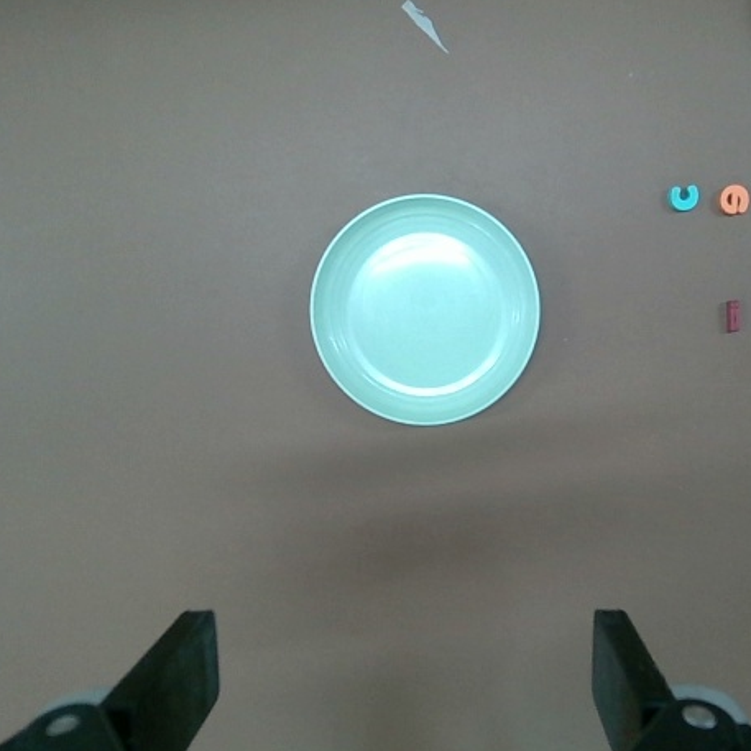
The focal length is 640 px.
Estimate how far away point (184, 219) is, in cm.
55.6
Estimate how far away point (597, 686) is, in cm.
14.5
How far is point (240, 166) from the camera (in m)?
0.551
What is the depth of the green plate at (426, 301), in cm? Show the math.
Physical size ~ 19.8 cm
Edges: (424, 194), (424, 424)
Size in the image = 424 - 194 = 230 px
Depth = focal length * physical size / size in the image = 640 * 19.8 / 230 = 55.1 cm
